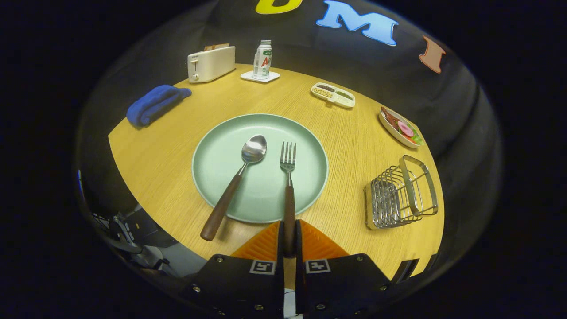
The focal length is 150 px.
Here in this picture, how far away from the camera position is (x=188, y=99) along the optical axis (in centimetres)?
33.5

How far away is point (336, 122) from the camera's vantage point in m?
0.342

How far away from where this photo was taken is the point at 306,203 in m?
0.184

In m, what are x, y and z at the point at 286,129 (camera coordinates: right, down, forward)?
(-0.002, -0.080, 0.272)

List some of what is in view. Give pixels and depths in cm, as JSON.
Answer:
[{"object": "plate", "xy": [222, 151], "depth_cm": 22.6}]

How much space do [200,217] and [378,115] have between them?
0.575 meters

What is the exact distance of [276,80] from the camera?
47.2 cm

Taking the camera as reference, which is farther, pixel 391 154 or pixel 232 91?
pixel 232 91

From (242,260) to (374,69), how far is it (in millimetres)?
787

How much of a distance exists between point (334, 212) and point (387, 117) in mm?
413

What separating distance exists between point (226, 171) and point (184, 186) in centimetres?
7.7

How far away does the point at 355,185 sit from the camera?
0.759 feet

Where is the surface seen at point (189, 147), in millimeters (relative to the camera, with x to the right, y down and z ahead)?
(-184, -39, 228)

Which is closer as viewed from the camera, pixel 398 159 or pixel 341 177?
pixel 341 177

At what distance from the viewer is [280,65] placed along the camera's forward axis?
0.593 meters

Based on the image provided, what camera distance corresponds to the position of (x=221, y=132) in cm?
23.6

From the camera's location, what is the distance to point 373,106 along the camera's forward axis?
18.91 inches

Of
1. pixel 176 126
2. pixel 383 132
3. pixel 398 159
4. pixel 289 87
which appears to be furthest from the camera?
pixel 289 87
